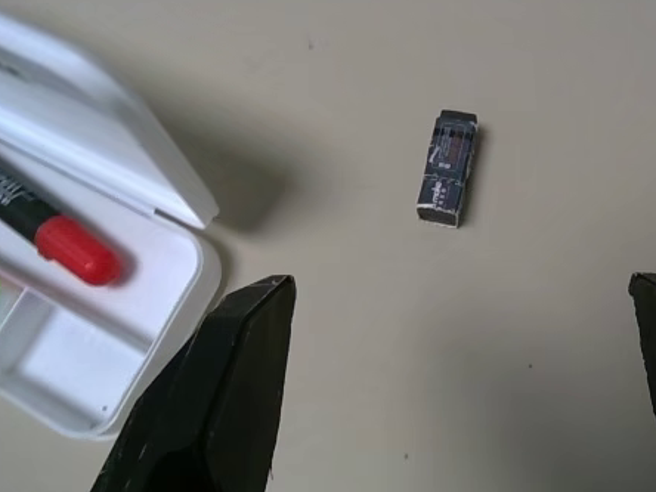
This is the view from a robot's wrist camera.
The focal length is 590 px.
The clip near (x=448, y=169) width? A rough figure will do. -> 2 centimeters, roughly.
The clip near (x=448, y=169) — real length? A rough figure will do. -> That's around 4 centimeters.
